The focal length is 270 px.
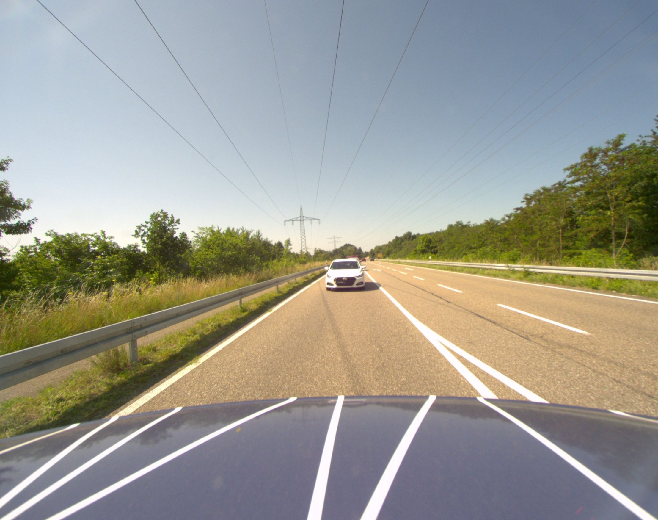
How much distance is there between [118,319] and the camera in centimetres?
794

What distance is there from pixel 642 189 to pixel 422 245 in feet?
139

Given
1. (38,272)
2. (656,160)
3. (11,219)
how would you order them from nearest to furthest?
(11,219) < (38,272) < (656,160)

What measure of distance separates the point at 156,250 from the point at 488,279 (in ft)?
63.0

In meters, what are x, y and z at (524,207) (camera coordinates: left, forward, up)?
(-24.35, 32.37, 6.47)

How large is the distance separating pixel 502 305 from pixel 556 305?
1.40m

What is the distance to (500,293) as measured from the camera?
10.4 m

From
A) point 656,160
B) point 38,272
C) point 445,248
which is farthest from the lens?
point 445,248

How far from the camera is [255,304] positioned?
1053cm

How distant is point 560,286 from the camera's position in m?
11.0

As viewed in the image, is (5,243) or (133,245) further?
(133,245)

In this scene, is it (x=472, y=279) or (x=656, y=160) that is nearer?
(x=472, y=279)

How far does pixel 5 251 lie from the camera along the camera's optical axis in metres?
13.3

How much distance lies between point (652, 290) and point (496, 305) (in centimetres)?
460

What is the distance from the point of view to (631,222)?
64.5 feet

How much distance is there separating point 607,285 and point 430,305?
21.8 feet

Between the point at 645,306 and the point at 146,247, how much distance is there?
72.9 ft

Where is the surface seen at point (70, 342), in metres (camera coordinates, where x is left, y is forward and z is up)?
(5.63, 6.20, -1.79)

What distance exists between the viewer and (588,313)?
659cm

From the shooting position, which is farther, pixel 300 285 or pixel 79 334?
pixel 300 285

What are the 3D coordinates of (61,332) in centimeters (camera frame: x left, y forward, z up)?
(594, 633, -161)

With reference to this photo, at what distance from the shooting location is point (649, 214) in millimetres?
18350

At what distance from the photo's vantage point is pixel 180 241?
16.5 m
